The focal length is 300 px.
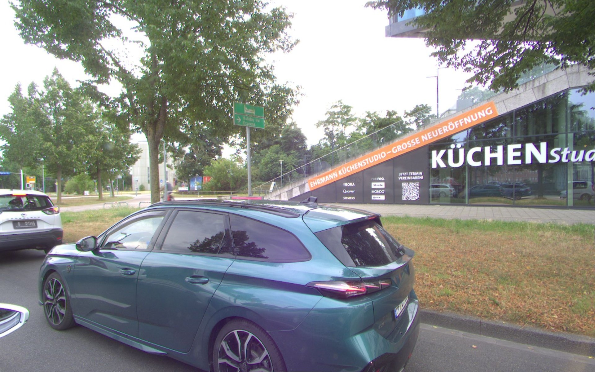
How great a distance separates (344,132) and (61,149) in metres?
40.9

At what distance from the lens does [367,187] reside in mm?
19523

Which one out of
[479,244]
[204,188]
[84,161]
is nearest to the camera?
[479,244]

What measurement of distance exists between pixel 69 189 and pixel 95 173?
159 feet

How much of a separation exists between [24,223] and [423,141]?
57.1 ft

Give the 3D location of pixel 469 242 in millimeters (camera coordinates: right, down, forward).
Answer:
(4108, 1162, 7292)

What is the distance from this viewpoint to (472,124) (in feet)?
52.6

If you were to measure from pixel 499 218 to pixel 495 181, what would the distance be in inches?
177

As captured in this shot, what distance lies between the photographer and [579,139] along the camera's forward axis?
4764 centimetres

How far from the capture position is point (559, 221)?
431 inches

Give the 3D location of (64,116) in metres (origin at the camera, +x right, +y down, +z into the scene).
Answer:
(-21.48, -6.66, 27.99)

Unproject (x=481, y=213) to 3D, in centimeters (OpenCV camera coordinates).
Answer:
(805, 92, 1334)

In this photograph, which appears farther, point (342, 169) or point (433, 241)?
point (342, 169)

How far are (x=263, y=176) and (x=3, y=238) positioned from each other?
159 feet

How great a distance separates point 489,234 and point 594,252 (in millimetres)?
2214

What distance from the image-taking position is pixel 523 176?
14860 millimetres

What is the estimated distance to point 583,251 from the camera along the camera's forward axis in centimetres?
619

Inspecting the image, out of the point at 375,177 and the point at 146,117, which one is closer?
the point at 146,117

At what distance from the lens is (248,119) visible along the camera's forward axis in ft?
19.1

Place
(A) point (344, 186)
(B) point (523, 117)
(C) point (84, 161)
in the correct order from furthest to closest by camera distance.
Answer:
(C) point (84, 161) > (B) point (523, 117) > (A) point (344, 186)

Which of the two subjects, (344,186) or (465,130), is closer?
(465,130)

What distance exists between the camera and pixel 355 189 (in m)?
20.0

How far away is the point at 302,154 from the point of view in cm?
5359
